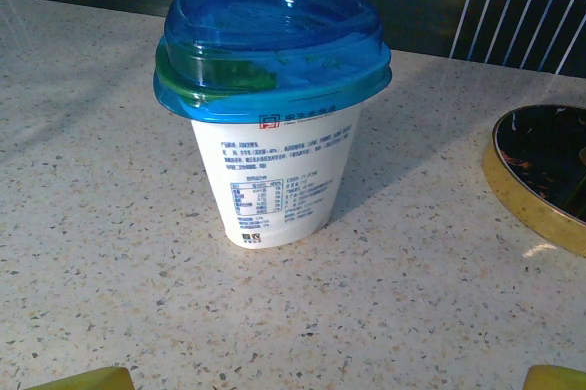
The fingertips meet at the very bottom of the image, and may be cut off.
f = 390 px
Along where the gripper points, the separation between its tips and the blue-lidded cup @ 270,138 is 9 cm.
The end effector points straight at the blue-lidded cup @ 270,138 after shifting 2 cm to the left and 4 cm up.
